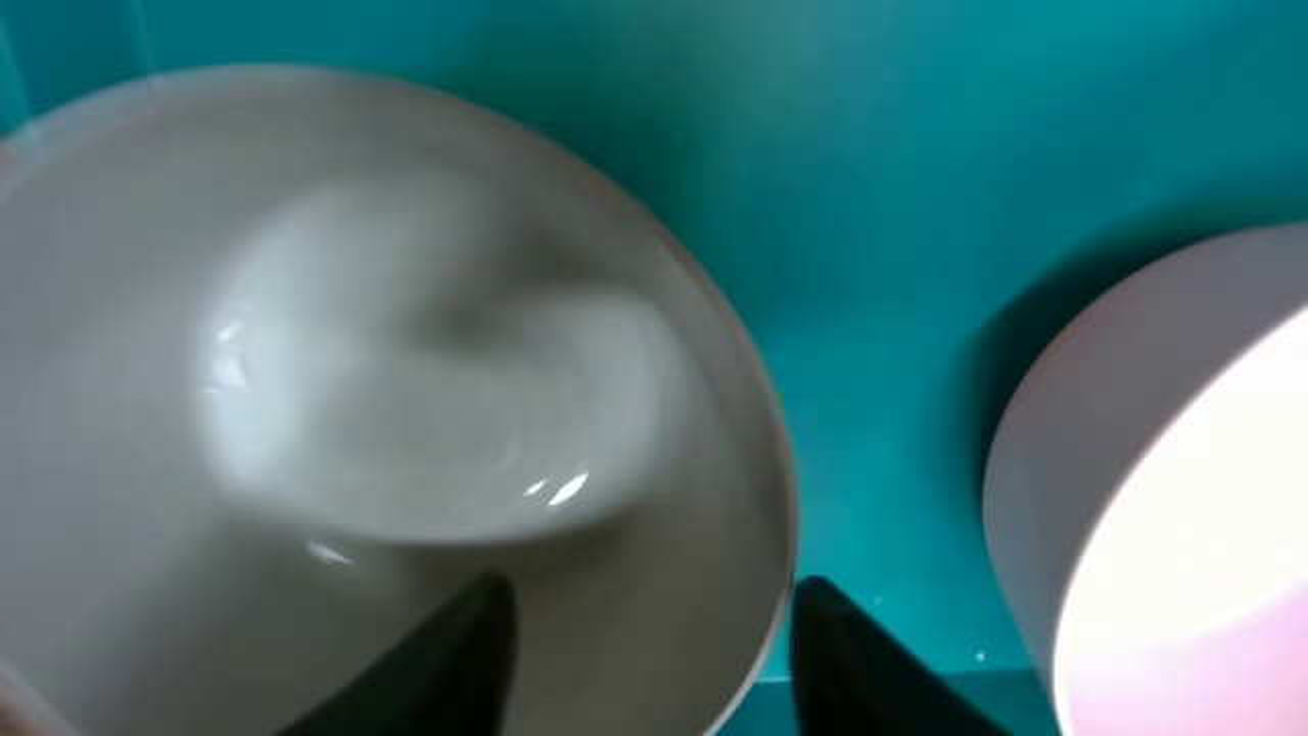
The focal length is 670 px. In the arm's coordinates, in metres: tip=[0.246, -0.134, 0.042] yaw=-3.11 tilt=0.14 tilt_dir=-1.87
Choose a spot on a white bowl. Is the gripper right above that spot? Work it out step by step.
White bowl: at (1118, 395)
Going straight down, the gripper lands at: (641, 474)
Error right in the image: about 0.071 m
Error up in the image: about 0.028 m
Image right, in the arm's axes = (cos(yaw), sin(yaw)) = (cos(-3.11), sin(-3.11)) = (-1.000, -0.032)
Image up, in the arm's axes = (-sin(yaw), cos(yaw)) = (0.032, -1.000)
Move = error right * image right + error up * image up = 0.071 * (-1.000, -0.032) + 0.028 * (0.032, -1.000) = (-0.070, -0.030) m
New position = tip + move = (0.246, -0.134) + (-0.070, -0.030) = (0.176, -0.164) m
Length of the move = sqrt((-0.070)^2 + (-0.030)^2) = 0.076 m
Lined up (within 0.02 m)? 0.076 >= 0.02, so no
